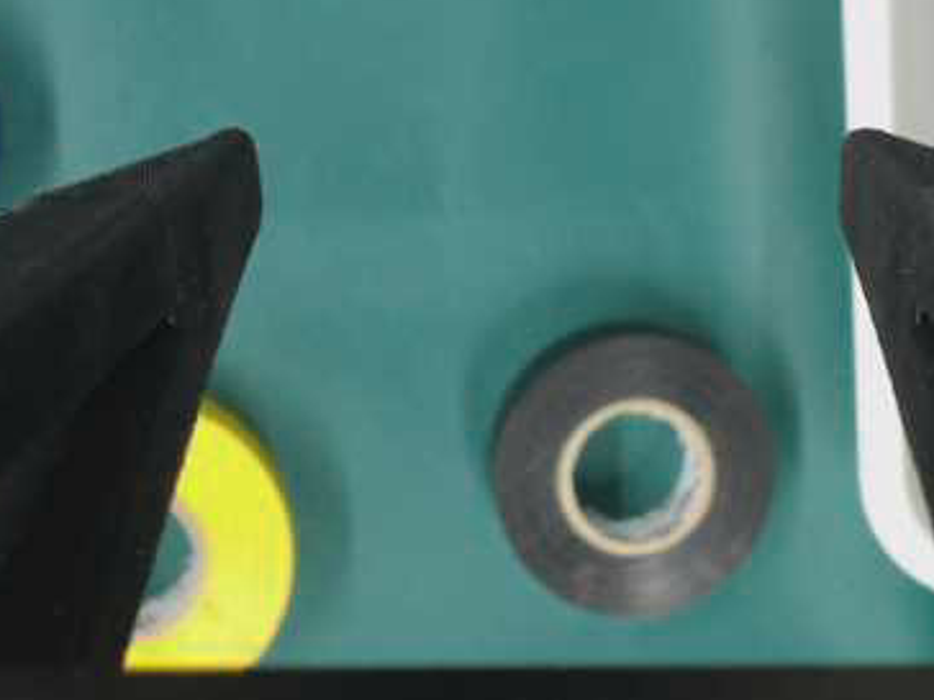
<question>How wide should I open the fingers to get around the black tape roll at x=642, y=565?</question>
<answer>roughly 6.5 cm</answer>
<question>Work out how far the black tape roll at x=642, y=565 is from the yellow tape roll at x=214, y=621.</question>
<answer>roughly 9.8 cm</answer>
